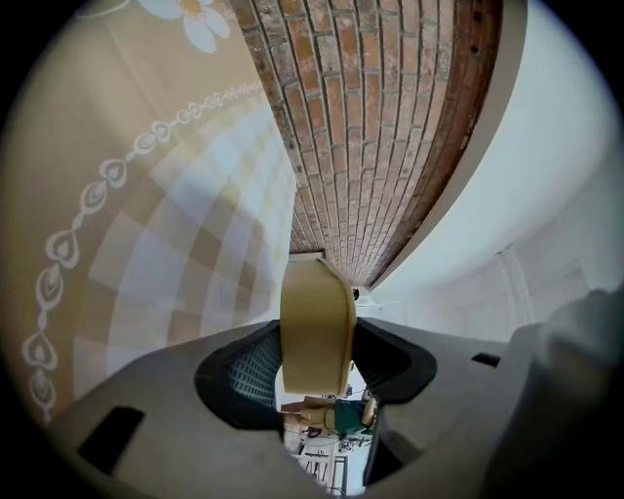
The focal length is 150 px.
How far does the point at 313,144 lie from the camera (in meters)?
0.482

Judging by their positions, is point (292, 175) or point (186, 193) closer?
point (186, 193)

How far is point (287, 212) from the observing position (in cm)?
34.7

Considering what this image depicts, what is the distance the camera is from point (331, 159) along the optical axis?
53.9 centimetres

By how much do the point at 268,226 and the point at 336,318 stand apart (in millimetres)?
206

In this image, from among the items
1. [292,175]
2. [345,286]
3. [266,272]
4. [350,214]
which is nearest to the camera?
[345,286]

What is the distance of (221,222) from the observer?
139 millimetres

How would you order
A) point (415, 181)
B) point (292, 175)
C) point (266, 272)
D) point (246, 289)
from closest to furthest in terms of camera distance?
point (246, 289), point (266, 272), point (292, 175), point (415, 181)

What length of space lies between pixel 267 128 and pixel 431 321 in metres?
3.660

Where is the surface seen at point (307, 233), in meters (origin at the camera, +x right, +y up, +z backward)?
(-0.043, 0.113, -1.054)

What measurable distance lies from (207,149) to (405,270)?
5.719 ft

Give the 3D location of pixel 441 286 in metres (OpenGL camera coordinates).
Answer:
(2.690, -0.784, -2.481)

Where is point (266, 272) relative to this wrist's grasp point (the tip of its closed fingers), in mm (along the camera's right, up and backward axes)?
(-83, 16, -117)

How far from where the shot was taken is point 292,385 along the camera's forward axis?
7.8 cm

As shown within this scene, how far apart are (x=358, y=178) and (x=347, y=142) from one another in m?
0.186

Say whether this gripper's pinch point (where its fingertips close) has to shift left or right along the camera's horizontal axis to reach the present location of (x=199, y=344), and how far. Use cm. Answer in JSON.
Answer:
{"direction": "left", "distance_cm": 5.9}

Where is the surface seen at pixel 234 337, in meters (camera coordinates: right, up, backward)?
(-0.038, -0.043, -0.060)

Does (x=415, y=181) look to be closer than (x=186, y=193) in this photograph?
No

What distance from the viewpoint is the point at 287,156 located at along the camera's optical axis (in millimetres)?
367

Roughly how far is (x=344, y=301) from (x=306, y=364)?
47mm

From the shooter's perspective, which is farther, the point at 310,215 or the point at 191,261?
the point at 310,215

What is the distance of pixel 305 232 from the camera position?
104.7cm

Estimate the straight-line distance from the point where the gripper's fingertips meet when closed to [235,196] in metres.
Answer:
0.165

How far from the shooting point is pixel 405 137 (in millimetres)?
423

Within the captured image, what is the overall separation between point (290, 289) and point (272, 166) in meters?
0.279

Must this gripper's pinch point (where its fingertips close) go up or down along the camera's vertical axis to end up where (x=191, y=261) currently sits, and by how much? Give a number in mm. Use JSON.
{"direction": "up", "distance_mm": 43}

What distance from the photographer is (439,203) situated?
62.9cm
